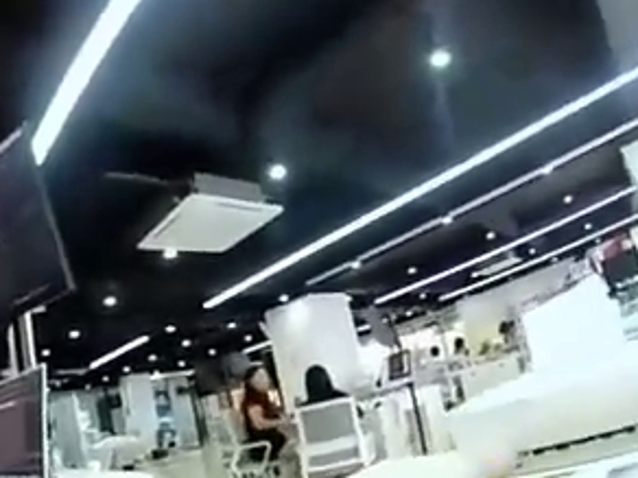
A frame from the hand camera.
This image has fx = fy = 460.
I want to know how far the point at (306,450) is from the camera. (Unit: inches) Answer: 119.4 inches
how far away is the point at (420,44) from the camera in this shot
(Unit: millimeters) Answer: 2928 millimeters
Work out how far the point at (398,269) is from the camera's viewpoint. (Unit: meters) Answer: 6.081 meters
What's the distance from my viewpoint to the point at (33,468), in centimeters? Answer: 66.7 centimeters
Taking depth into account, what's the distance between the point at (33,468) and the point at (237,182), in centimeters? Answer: 310.5 centimeters
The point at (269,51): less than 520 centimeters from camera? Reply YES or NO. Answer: YES
